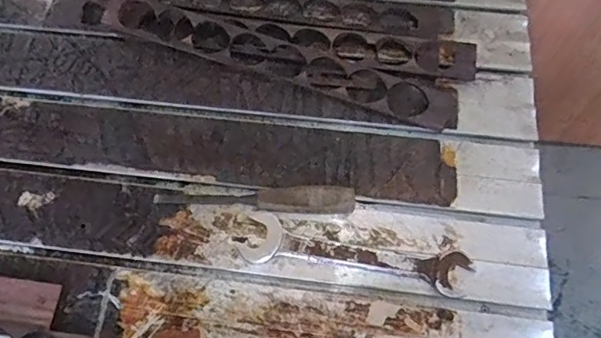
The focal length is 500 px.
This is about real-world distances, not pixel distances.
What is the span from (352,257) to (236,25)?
32.8 centimetres

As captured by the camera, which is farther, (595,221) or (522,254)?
(595,221)

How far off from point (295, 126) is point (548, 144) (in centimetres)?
107.1

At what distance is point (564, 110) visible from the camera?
1364 mm

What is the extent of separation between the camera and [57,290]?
544 millimetres

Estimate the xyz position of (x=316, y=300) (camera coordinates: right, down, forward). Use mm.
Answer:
(17, 143, 552)

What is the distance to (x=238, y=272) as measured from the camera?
563 millimetres

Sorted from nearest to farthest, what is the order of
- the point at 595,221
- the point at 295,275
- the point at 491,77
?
1. the point at 295,275
2. the point at 491,77
3. the point at 595,221

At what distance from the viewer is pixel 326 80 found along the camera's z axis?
642 millimetres

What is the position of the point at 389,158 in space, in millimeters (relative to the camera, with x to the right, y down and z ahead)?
(106, -13, 608)

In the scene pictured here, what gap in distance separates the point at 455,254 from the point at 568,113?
0.996 meters

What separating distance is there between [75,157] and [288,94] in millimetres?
276

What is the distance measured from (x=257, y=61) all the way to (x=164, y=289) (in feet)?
0.991

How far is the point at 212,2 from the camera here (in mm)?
687

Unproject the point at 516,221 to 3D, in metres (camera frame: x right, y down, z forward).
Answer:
(0.246, 0.060, 0.589)

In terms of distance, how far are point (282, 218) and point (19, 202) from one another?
31.5 cm

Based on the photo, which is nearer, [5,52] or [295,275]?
[295,275]

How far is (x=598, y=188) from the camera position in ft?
4.588

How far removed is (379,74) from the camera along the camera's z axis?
628 mm

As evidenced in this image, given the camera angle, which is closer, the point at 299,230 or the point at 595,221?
the point at 299,230

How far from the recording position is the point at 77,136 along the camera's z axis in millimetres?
619

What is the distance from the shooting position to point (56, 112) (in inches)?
24.90

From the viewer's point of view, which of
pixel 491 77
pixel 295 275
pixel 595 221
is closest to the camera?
pixel 295 275
